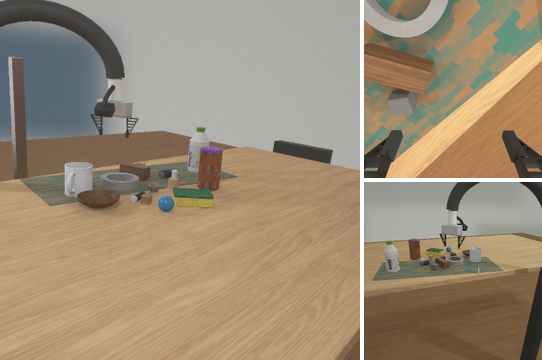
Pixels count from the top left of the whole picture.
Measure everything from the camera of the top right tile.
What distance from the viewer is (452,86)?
0.229m

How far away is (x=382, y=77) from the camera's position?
0.573 ft

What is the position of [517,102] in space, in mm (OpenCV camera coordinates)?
(537, 112, 1190)

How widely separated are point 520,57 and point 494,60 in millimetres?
38

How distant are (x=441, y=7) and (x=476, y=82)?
11.8cm

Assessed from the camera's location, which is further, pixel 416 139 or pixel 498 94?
pixel 416 139

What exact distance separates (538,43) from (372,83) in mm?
252

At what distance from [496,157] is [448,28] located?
170.1cm

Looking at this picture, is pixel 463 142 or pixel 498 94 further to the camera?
pixel 463 142

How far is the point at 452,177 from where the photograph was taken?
177.9 centimetres

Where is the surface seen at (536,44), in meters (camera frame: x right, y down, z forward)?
(0.116, -0.061, 0.198)

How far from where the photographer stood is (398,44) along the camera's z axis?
0.194m

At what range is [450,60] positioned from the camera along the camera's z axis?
206 mm

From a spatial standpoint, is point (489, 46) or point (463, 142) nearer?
point (489, 46)

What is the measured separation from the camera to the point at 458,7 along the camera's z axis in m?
0.173

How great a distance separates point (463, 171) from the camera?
170.9 cm

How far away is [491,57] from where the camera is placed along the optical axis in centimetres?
20.5
